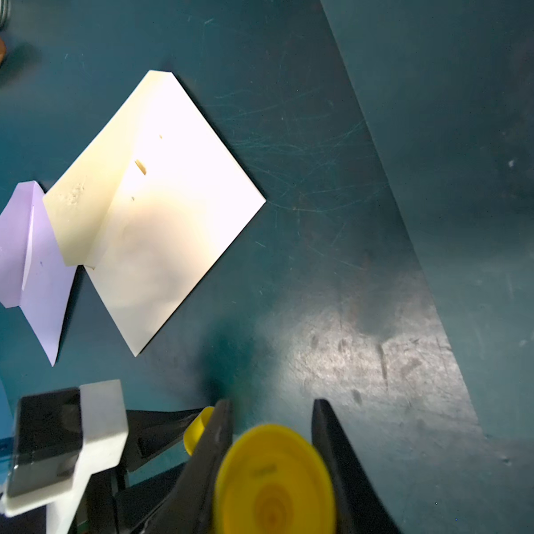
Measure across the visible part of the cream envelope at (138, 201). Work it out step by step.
Actual size ≈ 12.2 cm
Endpoints: (81, 154), (213, 264)
Size in pixels = √((213 − 81)² + (264 − 154)²) = 172 px
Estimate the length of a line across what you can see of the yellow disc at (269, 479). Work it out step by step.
Actual size ≈ 2.6 cm
Endpoints: (216, 479), (329, 479)
Size in pixels = 329 − 216 = 113 px
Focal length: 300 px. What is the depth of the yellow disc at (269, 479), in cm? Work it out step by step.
Depth = focal length × actual size / size in pixels = 300 × 2.6 / 113 = 6.9 cm
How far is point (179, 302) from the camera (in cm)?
25.4
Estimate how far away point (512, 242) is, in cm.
13.0
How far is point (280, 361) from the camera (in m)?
0.209
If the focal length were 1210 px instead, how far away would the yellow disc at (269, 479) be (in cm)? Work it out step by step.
Depth = focal length × actual size / size in pixels = 1210 × 2.6 / 113 = 27.8 cm
